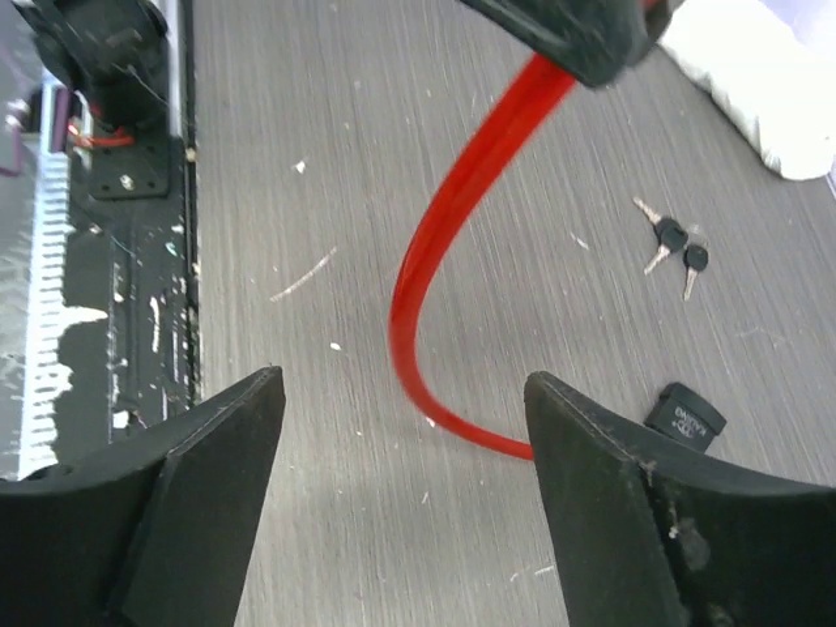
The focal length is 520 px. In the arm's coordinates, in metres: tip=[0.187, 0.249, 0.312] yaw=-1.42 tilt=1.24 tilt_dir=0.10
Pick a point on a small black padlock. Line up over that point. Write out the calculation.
Small black padlock: at (683, 417)
Spot straight below the gripper: (353, 466)
Error right in the picture: about 0.286 m
Error up in the picture: about 0.041 m
Picture right, in the arm's axes = (cos(yaw), sin(yaw)) = (cos(-1.42), sin(-1.42)) = (0.150, -0.989)
Picture up, in the arm's axes = (-sin(yaw), cos(yaw)) = (0.989, 0.150)
Move = error right * picture right + error up * picture up = 0.286 * (0.150, -0.989) + 0.041 * (0.989, 0.150) = (0.083, -0.277) m
Goal = tip + move = (0.187, 0.249) + (0.083, -0.277) = (0.270, -0.028) m
Distance to move = sqrt(0.083^2 + (-0.277)^2) = 0.289 m
Lined up before the move (within 0.02 m)? 0.289 >= 0.02, so no
